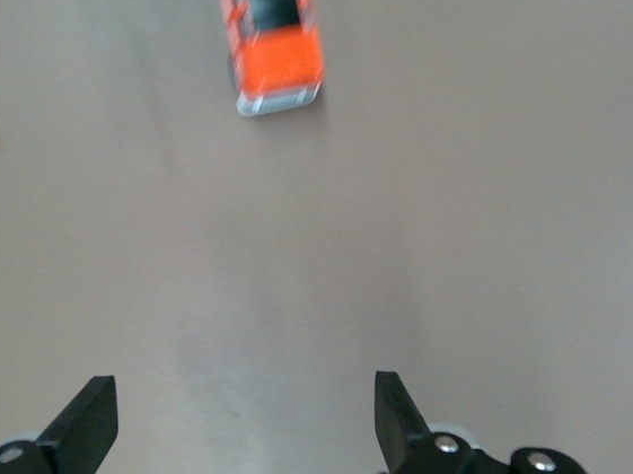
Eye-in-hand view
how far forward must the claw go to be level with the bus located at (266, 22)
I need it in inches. 3.2 in
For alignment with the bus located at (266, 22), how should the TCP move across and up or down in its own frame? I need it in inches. right: 0.2 in, up: 6.3 in
